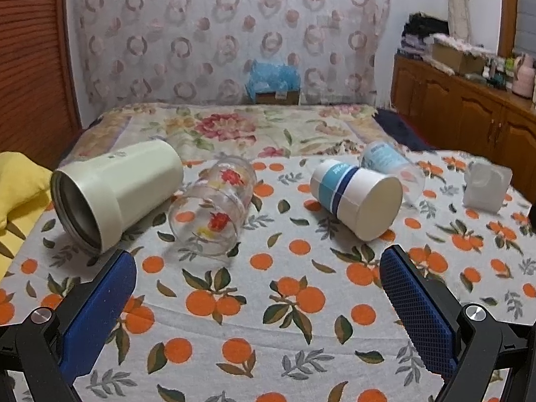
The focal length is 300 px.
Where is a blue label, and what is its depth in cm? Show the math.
Pixel: (337, 177)
Endpoints: (324, 206), (345, 163)
Apparent span = sqrt((345 - 324)**2 + (206 - 163)**2) = 48 px
Physical span ~ 5.0 cm
Depth = focal length * physical span / apparent span = 300 * 5.0 / 48 = 31.2 cm
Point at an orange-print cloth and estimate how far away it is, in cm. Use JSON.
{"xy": [277, 358], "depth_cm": 18.3}
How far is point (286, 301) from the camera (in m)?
0.23
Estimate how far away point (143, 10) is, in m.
1.82
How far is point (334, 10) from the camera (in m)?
1.93
